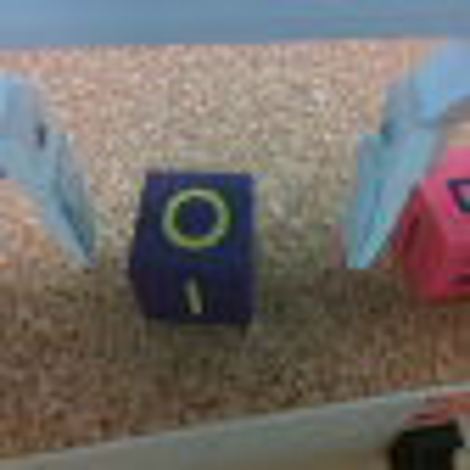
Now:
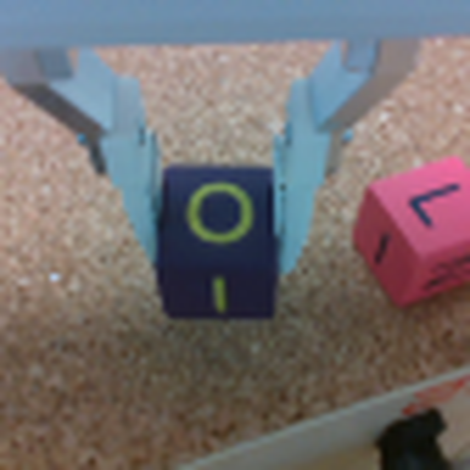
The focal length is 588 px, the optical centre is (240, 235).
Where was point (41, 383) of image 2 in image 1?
[28, 325]
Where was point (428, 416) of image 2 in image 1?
[445, 429]
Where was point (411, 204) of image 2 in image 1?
[450, 187]
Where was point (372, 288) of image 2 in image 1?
[395, 277]
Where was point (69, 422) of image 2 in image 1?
[47, 370]
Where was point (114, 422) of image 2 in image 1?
[93, 377]
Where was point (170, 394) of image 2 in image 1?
[156, 358]
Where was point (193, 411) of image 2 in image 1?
[176, 379]
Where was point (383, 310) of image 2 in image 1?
[404, 303]
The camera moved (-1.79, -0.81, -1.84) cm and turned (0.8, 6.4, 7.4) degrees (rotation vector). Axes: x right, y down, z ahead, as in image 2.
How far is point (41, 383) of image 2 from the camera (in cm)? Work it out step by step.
In image 1: (28, 325)
Lens distortion: small
Without the rotation = (28, 325) rotated by (-0.8, -6.4, -7.4) degrees = (-35, 370)
Disparity in x = -35 - 41 = -76 px
Pixels from centre = -35 - 240 = -275 px
Depth = (focal length * move right - pixels from centre * move ahead) / disparity = (588 * (-1.79) - (-275) * (-1.84)) / (-76) = (-1052.52 - 506) / (-76) = -1558.52 / (-76) = 20.5 cm
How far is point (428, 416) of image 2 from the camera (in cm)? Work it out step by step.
In image 1: (445, 429)
Lens distortion: small
Without the rotation = (445, 429) rotated by (-0.8, -6.4, -7.4) degrees = (397, 408)
Disparity in x = 397 - 428 = -31 px
Pixels from centre = 397 - 240 = 157 px
Depth = (focal length * move right - pixels from centre * move ahead) / disparity = (588 * (-1.79) - 157 * (-1.84)) / (-31) = (-1052.52 - (-288.88)) / (-31) = -763.64 / (-31) = 24.6 cm
